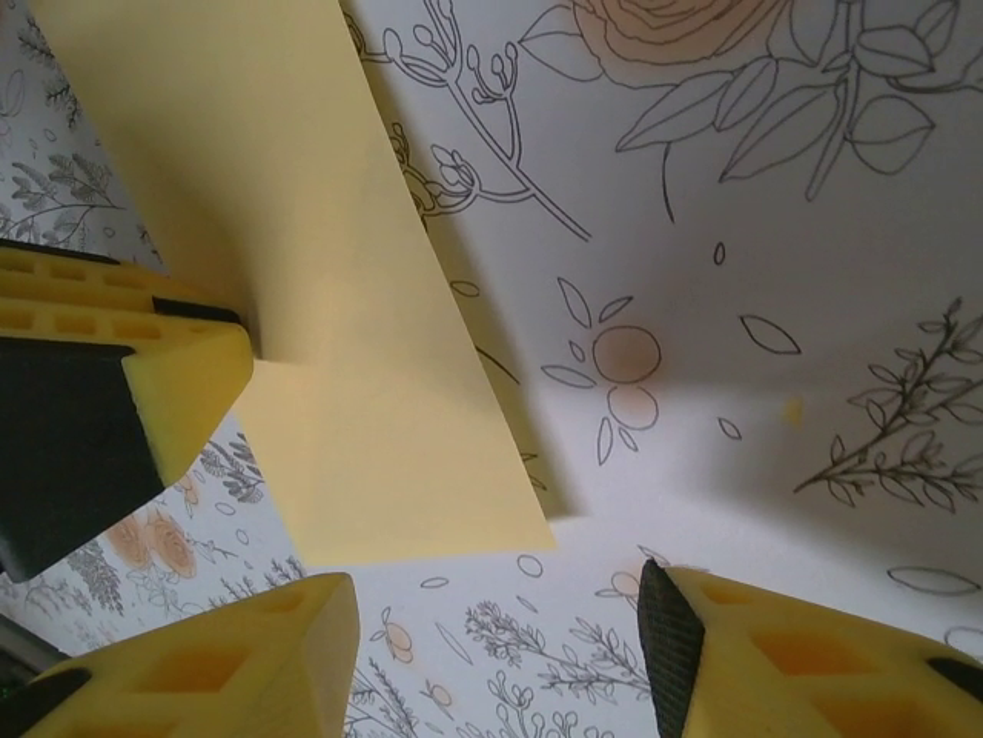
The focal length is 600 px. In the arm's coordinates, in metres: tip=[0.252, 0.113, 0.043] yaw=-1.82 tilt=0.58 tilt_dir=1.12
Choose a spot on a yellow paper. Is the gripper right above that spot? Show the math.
Yellow paper: pixel (231, 111)
Where the gripper would land: (595, 497)
Gap right in the picture ≈ -0.095 m
Gap up in the picture ≈ 0.078 m
Picture right, in the arm's axes = (cos(yaw), sin(yaw)) = (cos(-1.82), sin(-1.82)) = (-0.247, -0.969)
Picture up, in the arm's axes = (-sin(yaw), cos(yaw)) = (0.969, -0.247)
Move = gap right × picture right + gap up × picture up = -0.095 × (-0.247, -0.969) + 0.078 × (0.969, -0.247) = (0.099, 0.073) m
Target = tip + move = (0.252, 0.113) + (0.099, 0.073) = (0.351, 0.186) m
Distance to move = √(0.099² + 0.073²) = 0.123 m
Lined up (within 0.02 m)? 0.123 ≥ 0.02, so no
